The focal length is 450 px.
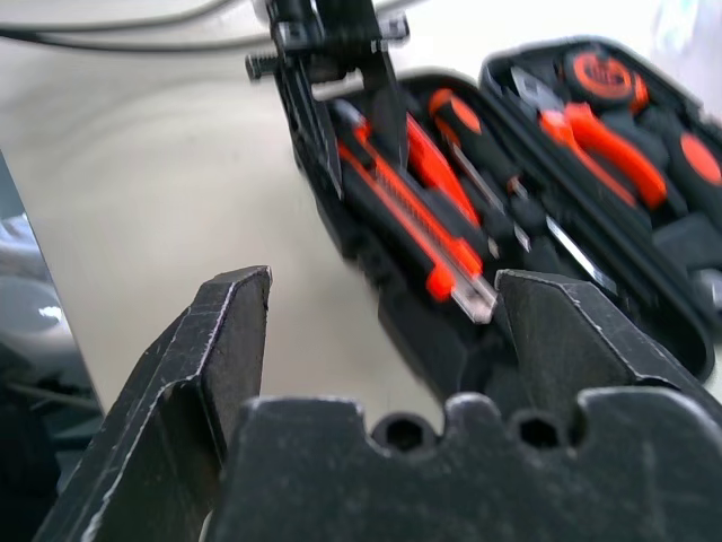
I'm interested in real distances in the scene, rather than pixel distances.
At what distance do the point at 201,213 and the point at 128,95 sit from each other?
12.1 cm

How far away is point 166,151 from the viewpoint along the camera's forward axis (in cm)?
27.9

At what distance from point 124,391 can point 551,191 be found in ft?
0.837

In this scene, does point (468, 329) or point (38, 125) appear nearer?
point (468, 329)

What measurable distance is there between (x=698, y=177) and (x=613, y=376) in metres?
0.274

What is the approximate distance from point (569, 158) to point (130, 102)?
287 mm

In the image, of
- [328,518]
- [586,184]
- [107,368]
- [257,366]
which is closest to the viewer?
[328,518]

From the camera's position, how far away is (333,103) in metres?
0.263

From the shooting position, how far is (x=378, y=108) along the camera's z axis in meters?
0.258

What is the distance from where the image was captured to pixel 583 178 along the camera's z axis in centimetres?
25.7

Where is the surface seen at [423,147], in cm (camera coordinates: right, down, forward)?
(4.1, -7.3, 26.7)

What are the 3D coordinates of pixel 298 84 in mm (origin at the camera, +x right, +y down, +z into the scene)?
(-29, -94, 226)

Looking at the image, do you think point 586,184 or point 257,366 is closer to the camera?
point 257,366

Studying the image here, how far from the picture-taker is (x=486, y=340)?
0.689 ft

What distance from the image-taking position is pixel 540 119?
0.954 feet

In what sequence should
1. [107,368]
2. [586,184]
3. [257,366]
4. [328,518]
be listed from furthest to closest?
[586,184] → [107,368] → [257,366] → [328,518]

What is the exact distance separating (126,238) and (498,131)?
23.1 centimetres

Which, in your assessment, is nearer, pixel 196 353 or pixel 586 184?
pixel 196 353

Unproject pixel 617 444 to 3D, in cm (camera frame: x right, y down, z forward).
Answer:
(3.0, 2.0, 5.1)

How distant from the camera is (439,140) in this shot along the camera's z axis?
0.941 ft

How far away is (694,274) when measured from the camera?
0.794 ft

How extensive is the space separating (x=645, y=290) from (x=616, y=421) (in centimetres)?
21.7

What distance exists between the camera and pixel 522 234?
9.71 inches
